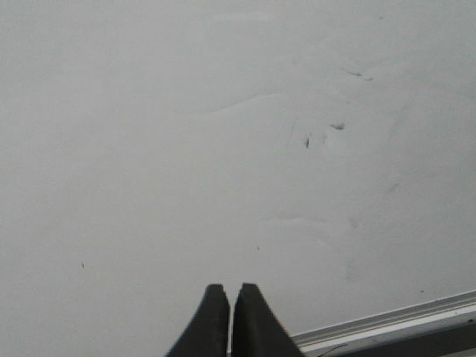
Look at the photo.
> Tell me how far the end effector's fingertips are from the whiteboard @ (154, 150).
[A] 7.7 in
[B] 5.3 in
[B] 5.3 in
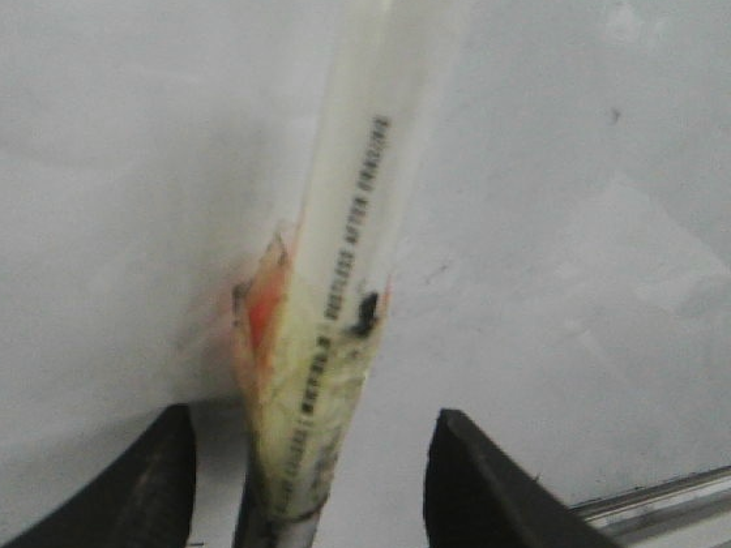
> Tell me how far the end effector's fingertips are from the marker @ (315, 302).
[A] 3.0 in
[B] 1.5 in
[B] 1.5 in
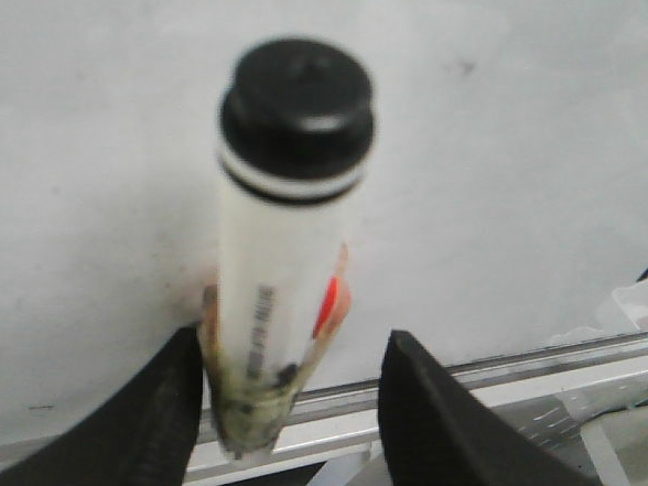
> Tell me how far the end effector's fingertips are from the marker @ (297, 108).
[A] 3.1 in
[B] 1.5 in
[A] 3.1 in
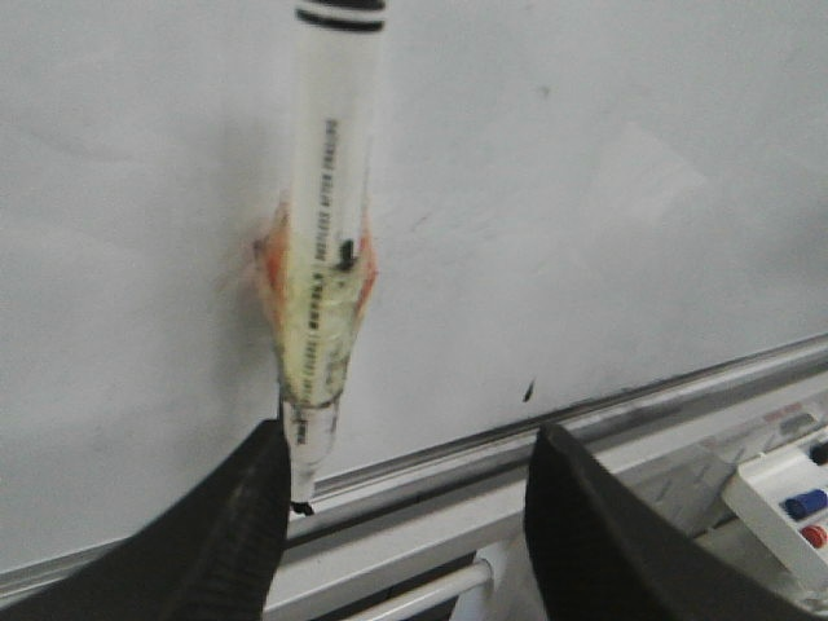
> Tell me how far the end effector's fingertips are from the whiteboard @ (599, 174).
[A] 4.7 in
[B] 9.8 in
[A] 4.7 in
